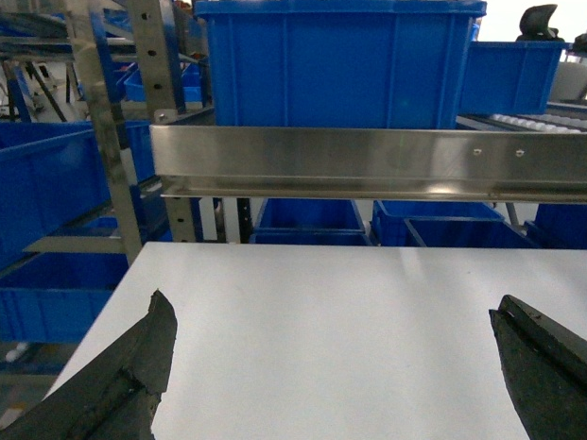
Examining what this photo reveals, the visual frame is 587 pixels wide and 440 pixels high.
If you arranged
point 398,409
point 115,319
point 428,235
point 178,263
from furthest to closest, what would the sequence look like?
point 428,235
point 178,263
point 115,319
point 398,409

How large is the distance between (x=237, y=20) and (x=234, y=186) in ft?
0.694

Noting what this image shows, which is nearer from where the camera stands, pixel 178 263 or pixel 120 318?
pixel 120 318

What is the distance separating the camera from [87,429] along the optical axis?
2.72 inches

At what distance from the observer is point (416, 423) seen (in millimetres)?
340

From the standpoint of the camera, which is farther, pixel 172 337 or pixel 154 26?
pixel 154 26

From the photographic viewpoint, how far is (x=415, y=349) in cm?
41.7

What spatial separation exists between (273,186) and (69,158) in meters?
0.473

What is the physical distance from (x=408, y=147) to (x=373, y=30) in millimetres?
152

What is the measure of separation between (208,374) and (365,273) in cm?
25.7

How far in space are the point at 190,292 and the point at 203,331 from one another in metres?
0.080

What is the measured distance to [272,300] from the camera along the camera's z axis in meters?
0.492

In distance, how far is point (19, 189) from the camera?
641mm

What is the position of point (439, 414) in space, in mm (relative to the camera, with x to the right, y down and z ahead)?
(136, 183, 347)

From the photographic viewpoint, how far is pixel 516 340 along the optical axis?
0.086m

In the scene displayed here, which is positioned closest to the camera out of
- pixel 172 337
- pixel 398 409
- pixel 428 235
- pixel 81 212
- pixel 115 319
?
pixel 172 337

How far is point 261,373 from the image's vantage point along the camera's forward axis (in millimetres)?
391

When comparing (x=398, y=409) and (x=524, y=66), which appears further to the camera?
(x=524, y=66)

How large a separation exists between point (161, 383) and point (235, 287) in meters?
0.430

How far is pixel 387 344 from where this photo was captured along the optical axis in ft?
1.392

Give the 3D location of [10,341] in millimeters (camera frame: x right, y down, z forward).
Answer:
(-712, 307, 966)

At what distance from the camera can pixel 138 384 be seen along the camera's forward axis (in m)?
0.082

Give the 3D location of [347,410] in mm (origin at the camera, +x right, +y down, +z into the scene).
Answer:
(51, 180, 353)
